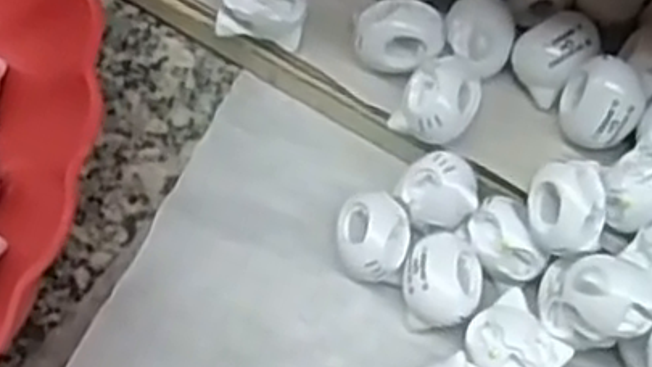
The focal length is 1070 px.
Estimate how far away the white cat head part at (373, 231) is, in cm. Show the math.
Opposite edges: (373, 191), (373, 283)
Physical size ≈ 2.6 cm
Apparent size = 283 - 191 = 92 px
Depth = focal length × physical size / apparent size = 1070 × 2.6 / 92 = 30.2 cm
